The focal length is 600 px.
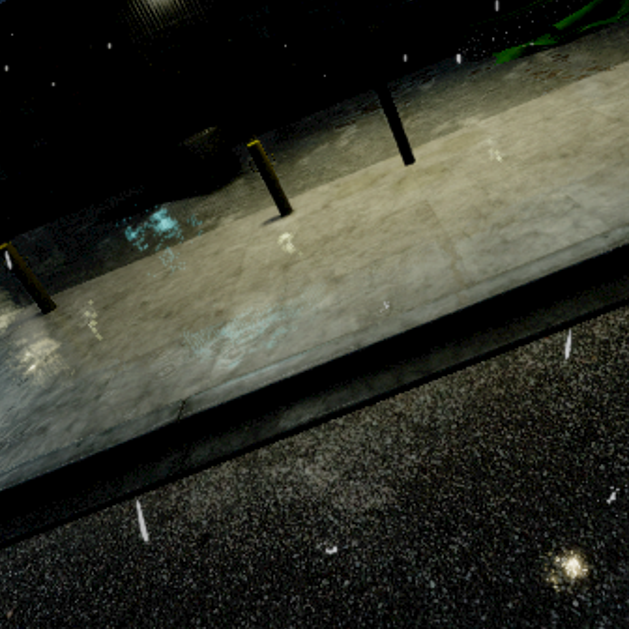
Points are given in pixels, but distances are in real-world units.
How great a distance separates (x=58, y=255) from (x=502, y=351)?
12.1m

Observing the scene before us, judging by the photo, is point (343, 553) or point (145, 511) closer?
point (343, 553)

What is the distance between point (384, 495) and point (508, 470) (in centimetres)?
83

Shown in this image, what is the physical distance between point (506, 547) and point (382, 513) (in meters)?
0.86

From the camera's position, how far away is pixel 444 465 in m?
3.99

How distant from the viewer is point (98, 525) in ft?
17.1

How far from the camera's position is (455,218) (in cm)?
653

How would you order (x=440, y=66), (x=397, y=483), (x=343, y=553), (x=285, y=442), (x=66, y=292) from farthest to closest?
(x=440, y=66) > (x=66, y=292) > (x=285, y=442) > (x=397, y=483) > (x=343, y=553)

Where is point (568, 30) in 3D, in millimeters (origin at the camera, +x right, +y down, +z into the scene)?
(5534, -6182, 11974)

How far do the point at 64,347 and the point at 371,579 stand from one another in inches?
237

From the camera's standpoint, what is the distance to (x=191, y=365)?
20.5 feet

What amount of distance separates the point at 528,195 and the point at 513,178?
64 cm

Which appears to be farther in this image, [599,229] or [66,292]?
[66,292]

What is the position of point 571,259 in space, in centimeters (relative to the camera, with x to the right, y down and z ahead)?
(217, -46, 478)

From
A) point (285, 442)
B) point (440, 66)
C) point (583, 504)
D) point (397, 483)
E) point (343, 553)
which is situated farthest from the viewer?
point (440, 66)

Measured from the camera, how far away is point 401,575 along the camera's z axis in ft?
11.4

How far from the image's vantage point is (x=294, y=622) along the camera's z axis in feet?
11.7

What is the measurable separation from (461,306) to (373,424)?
1219 millimetres

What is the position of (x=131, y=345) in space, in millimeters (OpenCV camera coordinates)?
(-2072, 330, 7392)

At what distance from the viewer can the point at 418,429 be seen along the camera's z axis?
4386 mm

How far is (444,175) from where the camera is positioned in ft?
25.8

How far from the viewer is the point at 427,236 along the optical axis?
253 inches

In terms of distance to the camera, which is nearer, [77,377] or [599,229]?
[599,229]
